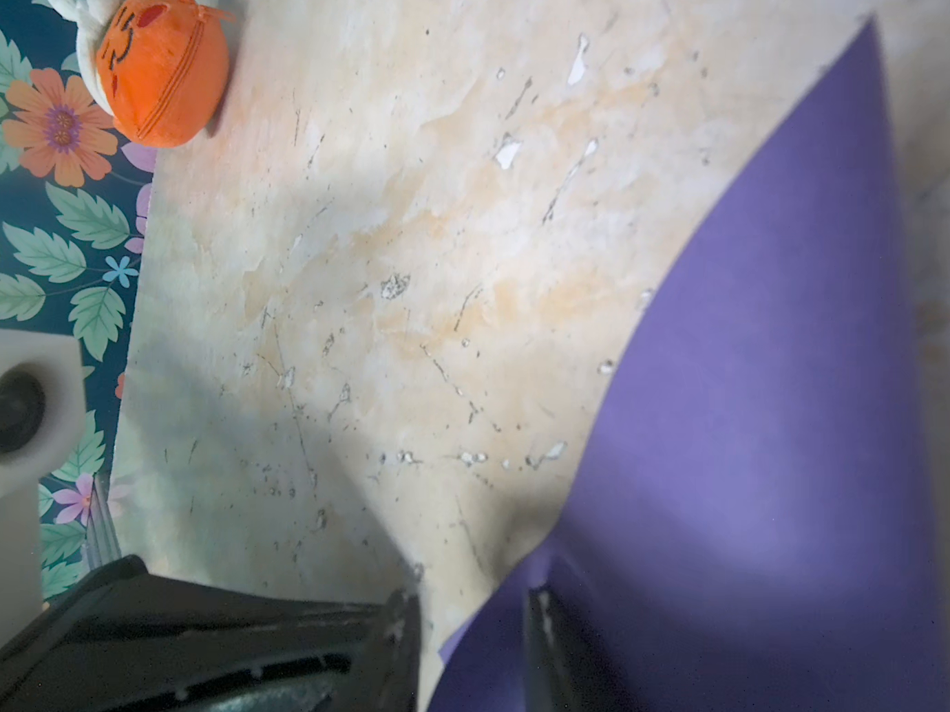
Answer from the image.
- Do we move right or left to line up with the orange plush toy located at (151,44)?
= left
- you need to point at the orange plush toy located at (151,44) - up or down in your camera picture?
= up
- Determine if the end effector, advanced 40 cm along its pointing direction, would still be short of the orange plush toy located at (151,44).
= nope
